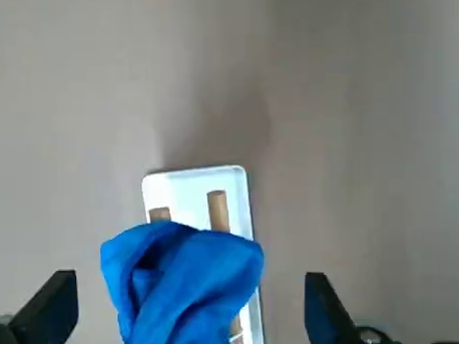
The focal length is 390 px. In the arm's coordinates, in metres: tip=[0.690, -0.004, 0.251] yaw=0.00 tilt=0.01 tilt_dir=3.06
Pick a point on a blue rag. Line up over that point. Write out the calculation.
Blue rag: at (179, 281)
Where the gripper would land: (208, 194)
Offset right in the picture: about -0.016 m
Offset up in the picture: about -0.042 m
Picture right, in the arm's axes = (cos(yaw), sin(yaw)) = (cos(0.00), sin(0.00)) = (1.000, 0.000)
Picture up, in the arm's axes = (-sin(yaw), cos(yaw)) = (0.000, 1.000)
Move = offset right * picture right + offset up * picture up = -0.016 * (1.000, 0.000) + (-0.042) * (0.000, 1.000) = (-0.016, -0.042) m
Goal = tip + move = (0.690, -0.004) + (-0.016, -0.042) = (0.674, -0.046) m
Length of the move = sqrt((-0.016)^2 + (-0.042)^2) = 0.045 m
Already lined up (within 0.02 m)? 0.045 >= 0.02, so no
